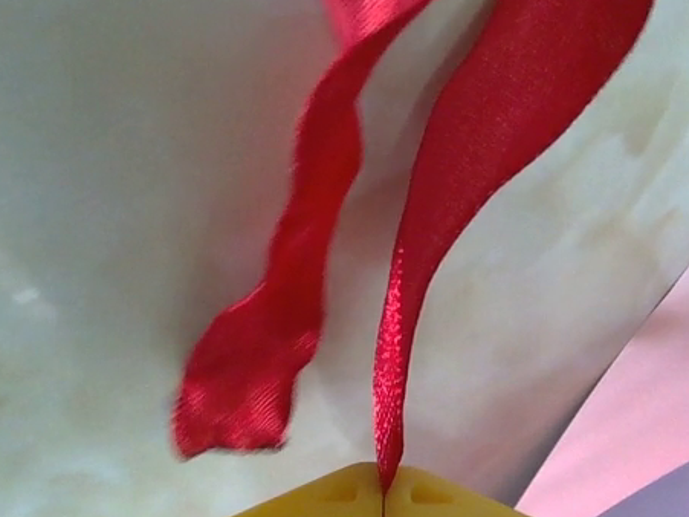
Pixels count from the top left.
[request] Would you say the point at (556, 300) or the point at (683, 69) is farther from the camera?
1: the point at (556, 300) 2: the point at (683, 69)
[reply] 1: the point at (556, 300)
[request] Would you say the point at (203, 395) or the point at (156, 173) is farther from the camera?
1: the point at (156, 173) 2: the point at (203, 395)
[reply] 2: the point at (203, 395)
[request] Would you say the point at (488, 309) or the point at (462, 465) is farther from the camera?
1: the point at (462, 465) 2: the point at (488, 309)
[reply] 1: the point at (462, 465)
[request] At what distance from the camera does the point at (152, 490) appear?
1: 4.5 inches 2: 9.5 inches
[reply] 1: 4.5 inches
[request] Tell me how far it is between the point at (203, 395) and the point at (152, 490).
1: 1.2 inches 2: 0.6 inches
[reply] 1: 1.2 inches
